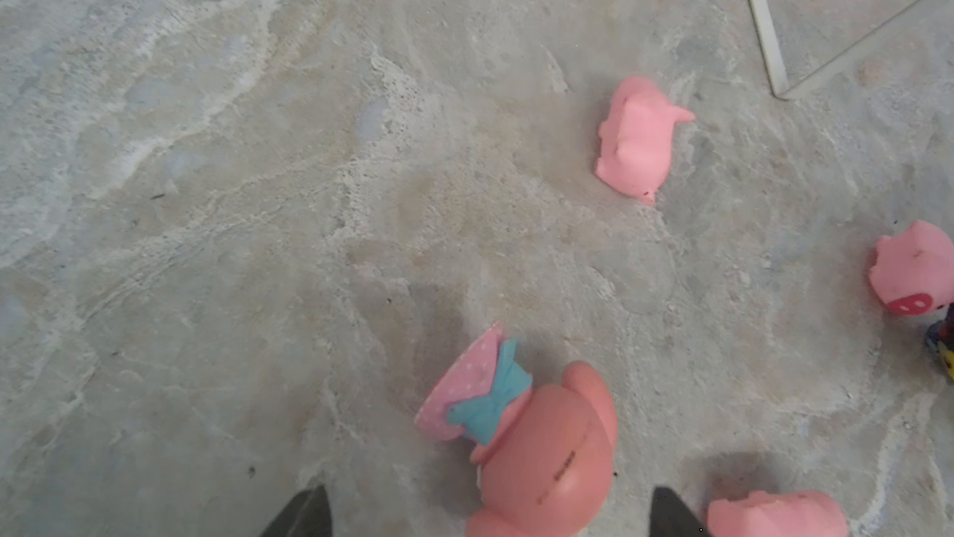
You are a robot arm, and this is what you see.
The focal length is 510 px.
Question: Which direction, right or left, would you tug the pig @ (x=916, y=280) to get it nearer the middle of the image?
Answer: Left.

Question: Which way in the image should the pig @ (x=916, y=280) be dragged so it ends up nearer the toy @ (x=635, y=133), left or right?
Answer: Left.

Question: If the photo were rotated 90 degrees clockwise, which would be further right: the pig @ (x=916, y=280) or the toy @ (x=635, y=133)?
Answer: The toy.

